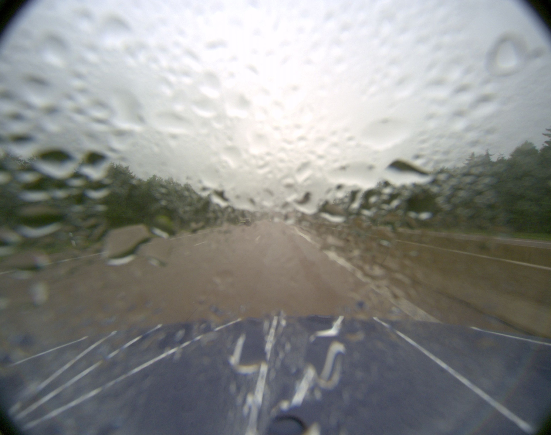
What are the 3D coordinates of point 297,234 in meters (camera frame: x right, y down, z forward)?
(1.89, 1.37, 17.88)

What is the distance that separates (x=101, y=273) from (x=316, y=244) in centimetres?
935

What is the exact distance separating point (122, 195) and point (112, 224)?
10.2 meters

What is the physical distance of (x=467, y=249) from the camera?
5578mm

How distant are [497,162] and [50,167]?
92.7 metres

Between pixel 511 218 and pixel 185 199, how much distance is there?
71.1 metres

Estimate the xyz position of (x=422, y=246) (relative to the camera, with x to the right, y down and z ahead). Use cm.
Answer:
(546, 100, 724)

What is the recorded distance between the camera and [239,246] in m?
11.8

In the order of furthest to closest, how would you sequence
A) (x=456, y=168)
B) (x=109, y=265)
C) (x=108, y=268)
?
(x=456, y=168)
(x=109, y=265)
(x=108, y=268)

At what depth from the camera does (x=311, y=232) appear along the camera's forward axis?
18.1 m

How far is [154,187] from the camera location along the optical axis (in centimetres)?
4718

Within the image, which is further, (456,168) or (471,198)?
(456,168)

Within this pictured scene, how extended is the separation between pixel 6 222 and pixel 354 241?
34.1 meters

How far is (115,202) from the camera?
30771mm

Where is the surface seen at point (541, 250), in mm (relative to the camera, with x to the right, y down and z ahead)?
(14052, 1608, 10251)

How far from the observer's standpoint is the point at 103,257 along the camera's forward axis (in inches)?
363

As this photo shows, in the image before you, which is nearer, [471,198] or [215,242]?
[215,242]

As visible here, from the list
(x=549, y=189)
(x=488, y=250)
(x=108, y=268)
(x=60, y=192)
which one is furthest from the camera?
(x=549, y=189)

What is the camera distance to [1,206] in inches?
688

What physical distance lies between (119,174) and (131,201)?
6311mm

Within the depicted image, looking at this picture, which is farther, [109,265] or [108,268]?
[109,265]

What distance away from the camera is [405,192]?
70654 millimetres

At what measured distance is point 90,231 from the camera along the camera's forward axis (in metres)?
27.1
